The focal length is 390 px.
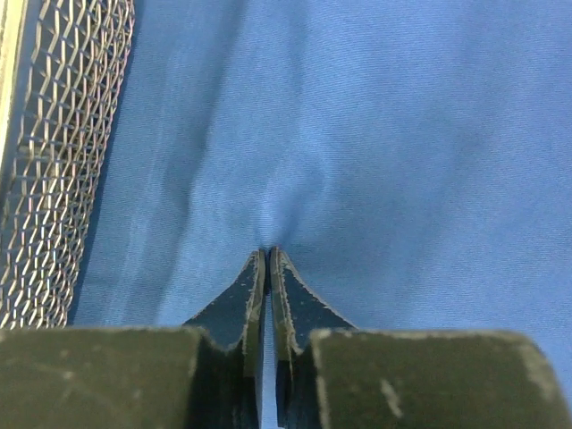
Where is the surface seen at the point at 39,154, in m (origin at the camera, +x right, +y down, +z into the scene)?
(-0.064, -0.016, 0.098)

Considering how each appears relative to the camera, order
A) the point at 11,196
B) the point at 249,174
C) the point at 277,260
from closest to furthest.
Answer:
1. the point at 11,196
2. the point at 277,260
3. the point at 249,174

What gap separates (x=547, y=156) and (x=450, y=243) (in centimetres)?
5.0

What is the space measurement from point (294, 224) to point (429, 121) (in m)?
0.065

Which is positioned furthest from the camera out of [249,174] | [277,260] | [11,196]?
[249,174]

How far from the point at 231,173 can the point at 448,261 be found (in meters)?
0.094

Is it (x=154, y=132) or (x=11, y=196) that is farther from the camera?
(x=154, y=132)

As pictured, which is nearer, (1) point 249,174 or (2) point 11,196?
(2) point 11,196

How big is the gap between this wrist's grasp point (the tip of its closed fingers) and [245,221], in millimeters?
17

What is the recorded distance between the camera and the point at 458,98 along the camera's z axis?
14.9 centimetres

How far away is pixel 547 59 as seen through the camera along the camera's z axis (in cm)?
14.7

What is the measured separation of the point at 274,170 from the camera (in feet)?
0.488

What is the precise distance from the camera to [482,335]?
0.111ft

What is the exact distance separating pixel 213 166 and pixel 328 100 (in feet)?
0.166

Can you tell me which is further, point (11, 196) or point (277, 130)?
point (277, 130)

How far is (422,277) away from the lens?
159 mm

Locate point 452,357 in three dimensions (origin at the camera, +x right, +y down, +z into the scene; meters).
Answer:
(0.014, 0.012, 0.032)

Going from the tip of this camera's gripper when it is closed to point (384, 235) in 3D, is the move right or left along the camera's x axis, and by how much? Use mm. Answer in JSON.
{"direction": "right", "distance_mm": 46}

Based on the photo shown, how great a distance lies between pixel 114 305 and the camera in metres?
0.150

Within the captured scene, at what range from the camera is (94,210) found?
144 millimetres

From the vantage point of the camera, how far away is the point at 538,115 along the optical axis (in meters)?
0.151

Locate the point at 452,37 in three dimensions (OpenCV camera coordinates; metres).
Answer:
(0.062, -0.066, 0.145)

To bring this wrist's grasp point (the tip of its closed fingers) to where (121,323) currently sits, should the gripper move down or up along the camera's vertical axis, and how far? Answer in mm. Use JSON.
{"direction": "down", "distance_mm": 26}

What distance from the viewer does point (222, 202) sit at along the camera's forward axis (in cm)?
14.9

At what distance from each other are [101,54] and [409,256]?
0.133 meters

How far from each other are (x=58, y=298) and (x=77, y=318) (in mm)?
19

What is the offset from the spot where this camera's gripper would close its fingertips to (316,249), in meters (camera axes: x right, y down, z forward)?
(0.019, -0.003, 0.006)
